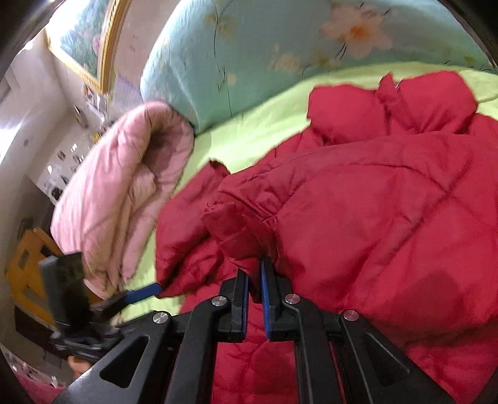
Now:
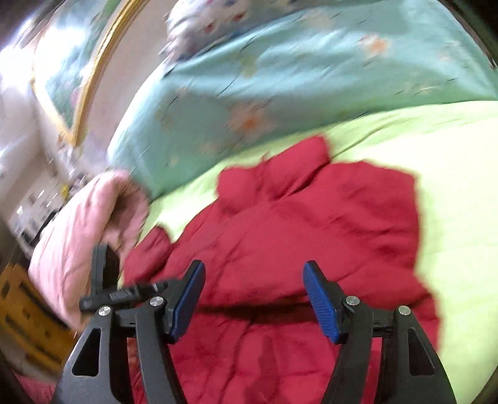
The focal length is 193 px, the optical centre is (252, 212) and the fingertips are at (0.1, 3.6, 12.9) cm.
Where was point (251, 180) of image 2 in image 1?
[372, 103]
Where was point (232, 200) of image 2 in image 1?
[339, 129]
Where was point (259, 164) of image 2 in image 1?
[381, 86]
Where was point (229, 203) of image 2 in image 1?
[334, 132]
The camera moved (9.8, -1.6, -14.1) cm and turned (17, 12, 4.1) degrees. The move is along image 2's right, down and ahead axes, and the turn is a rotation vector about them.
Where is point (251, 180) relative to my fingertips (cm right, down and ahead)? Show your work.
In image 1: (372, 103)
Lens distortion: too large to triangulate
Estimated depth ≈ 36.9 cm
Right of the camera ≈ -0.3 cm
Down from the camera ≈ -6.3 cm
From the fingertips = (right, down, depth) − fingertips = (-0.3, -6.3, 36.9) − (0.1, 3.6, 12.9) = (-0.4, -9.9, 24.0) cm
If I closed now, would that point be between the fingertips? no
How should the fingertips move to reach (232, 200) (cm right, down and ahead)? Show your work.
In image 1: (339, 129)
Lens distortion: too large to triangulate
Estimated depth ≈ 37.0 cm
Right of the camera = (x − centre x) × depth / focal length = (232 − 252) × 37.0 / 193 = -3.8 cm
Down from the camera = (y − centre y) × depth / focal length = (200 − 212) × 37.0 / 193 = -2.3 cm
From the fingertips = (right, down, depth) − fingertips = (-3.8, -2.3, 37.0) − (0.1, 3.6, 12.9) = (-3.9, -5.9, 24.1) cm
If I closed now, would that point be between the fingertips? no
